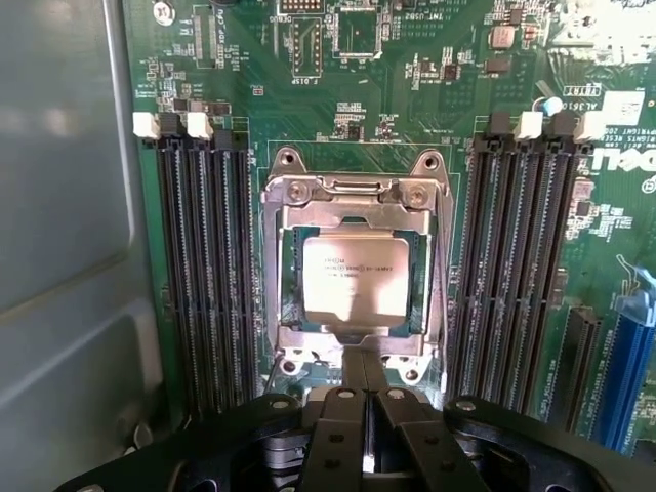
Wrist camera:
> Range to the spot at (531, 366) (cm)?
17.3 centimetres
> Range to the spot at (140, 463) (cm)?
7.9 centimetres
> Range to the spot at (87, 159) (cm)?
14.0 centimetres
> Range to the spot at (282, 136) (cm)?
15.8 centimetres
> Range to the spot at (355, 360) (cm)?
14.2 centimetres
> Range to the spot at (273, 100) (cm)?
15.4 centimetres
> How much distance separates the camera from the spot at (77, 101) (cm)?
13.3 centimetres
